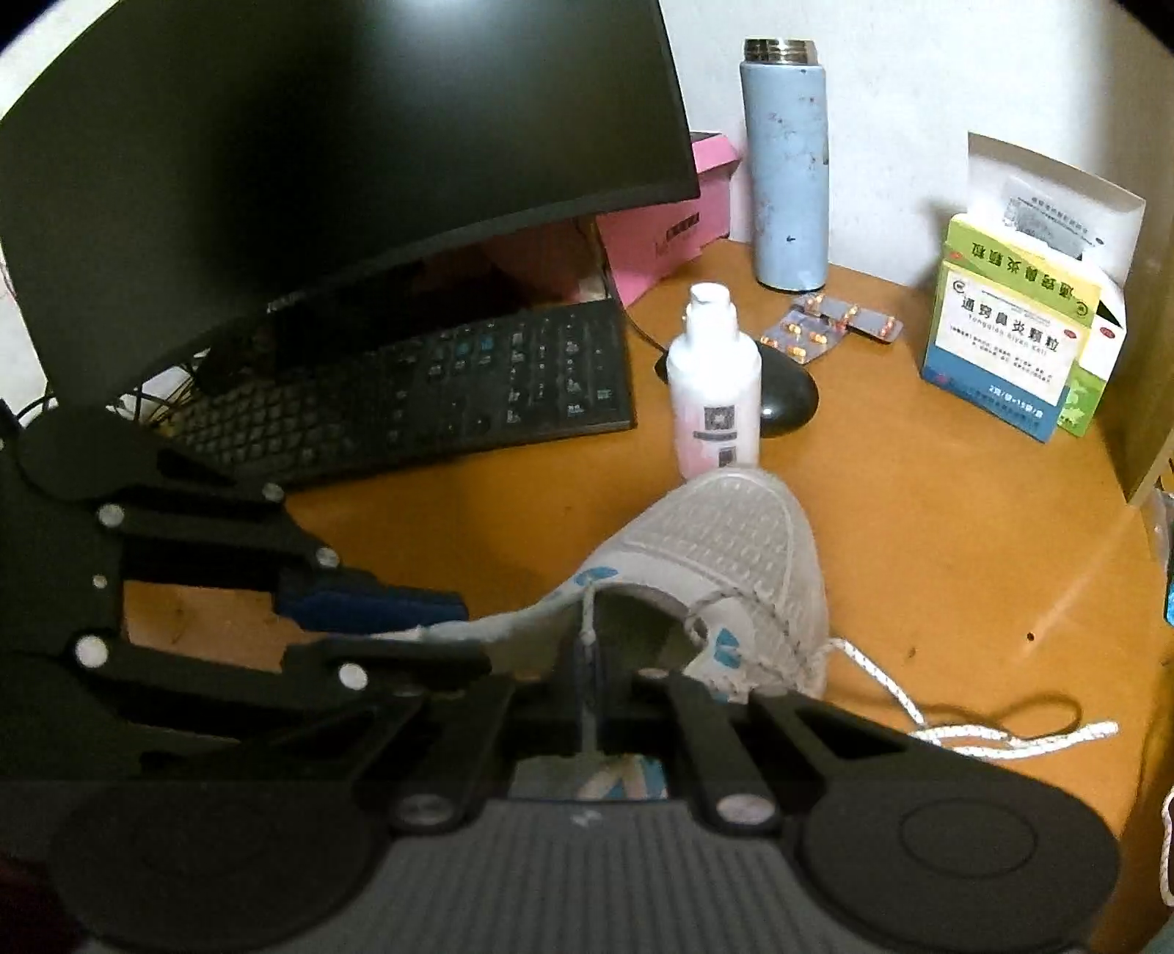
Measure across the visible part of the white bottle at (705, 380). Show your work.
True size ≈ 4.3 cm
Edge pixels: (669, 384), (761, 374)
Size in the image = √((761 − 669)² + (384 − 374)²) = 93 px
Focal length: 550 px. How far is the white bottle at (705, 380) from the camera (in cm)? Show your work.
Distance from the camera = focal length × true size / size in the image = 550 × 4.3 / 93 = 25.4 cm
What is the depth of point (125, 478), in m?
0.105
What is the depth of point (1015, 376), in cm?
24.8
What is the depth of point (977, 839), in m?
0.041
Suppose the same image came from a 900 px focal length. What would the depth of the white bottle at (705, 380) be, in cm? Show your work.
Distance from the camera = focal length × true size / size in the image = 900 × 4.3 / 93 = 41.6 cm
